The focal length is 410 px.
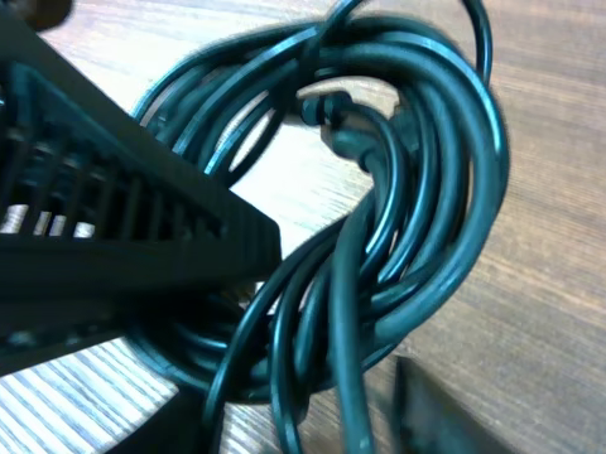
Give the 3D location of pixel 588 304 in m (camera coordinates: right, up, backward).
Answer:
(0.141, -0.038, -0.195)

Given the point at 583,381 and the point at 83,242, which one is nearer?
the point at 83,242

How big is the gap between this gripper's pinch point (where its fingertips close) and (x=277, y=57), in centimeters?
7.6

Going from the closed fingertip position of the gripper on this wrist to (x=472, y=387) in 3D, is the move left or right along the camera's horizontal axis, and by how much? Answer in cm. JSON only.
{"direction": "right", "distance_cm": 7.8}

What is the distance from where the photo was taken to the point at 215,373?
0.268 ft

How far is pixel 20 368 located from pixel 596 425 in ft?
0.700

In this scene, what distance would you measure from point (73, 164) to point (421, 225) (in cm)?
6.7

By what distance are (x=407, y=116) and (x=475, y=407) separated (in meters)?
0.156

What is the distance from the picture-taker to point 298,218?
25.5 centimetres

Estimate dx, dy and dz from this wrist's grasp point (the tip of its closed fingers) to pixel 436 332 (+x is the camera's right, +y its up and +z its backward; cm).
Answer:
(6.5, -1.9, -11.1)

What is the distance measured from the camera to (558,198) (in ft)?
0.732

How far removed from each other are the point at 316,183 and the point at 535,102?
0.149 meters

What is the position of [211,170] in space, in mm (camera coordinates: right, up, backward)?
(-24, 15, -107)

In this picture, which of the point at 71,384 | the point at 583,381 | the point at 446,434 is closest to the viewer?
the point at 446,434

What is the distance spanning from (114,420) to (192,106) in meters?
0.194

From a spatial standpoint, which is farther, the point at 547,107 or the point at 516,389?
the point at 547,107

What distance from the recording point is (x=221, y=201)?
94 millimetres

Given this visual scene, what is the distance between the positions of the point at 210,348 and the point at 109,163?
4.2 centimetres

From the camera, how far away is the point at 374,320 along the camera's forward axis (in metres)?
0.075

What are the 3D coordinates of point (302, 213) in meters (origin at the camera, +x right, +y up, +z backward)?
(0.000, 0.008, -0.256)

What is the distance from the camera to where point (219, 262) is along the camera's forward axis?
87 mm

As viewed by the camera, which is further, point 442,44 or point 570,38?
point 570,38

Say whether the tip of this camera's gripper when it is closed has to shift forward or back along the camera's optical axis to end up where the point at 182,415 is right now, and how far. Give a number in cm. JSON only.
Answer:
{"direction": "back", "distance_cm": 3.0}

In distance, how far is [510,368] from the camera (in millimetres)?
191

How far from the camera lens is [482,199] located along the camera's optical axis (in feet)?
0.244

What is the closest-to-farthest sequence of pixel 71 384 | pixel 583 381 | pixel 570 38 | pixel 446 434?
1. pixel 446 434
2. pixel 583 381
3. pixel 71 384
4. pixel 570 38

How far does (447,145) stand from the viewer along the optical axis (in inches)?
3.18
